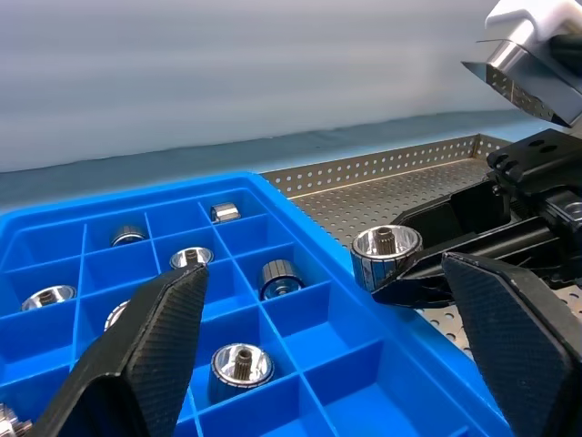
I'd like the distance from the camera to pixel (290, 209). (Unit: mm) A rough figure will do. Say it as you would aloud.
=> two hundred eighty-seven millimetres
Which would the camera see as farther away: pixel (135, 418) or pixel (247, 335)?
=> pixel (247, 335)
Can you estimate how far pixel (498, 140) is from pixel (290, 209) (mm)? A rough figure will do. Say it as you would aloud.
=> four hundred fifty-seven millimetres
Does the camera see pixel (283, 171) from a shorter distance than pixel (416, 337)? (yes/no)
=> no
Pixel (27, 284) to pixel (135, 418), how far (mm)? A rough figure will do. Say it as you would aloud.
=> two hundred forty-seven millimetres
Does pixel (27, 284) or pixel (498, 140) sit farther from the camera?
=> pixel (498, 140)
